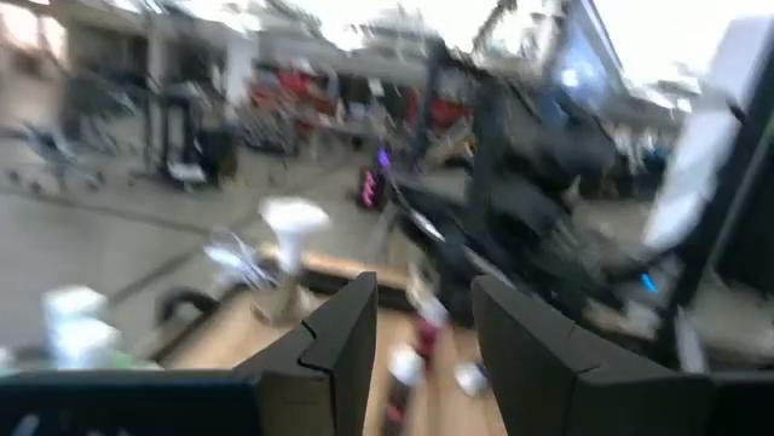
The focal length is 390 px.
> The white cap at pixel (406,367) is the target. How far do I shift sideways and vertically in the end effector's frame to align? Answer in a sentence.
Move 0.2 inches right and 8.6 inches down.
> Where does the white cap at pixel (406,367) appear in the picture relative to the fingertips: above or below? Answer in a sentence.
The white cap at pixel (406,367) appears below the fingertips in the picture.
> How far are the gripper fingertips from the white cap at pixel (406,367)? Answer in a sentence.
Distance is 12.3 inches.
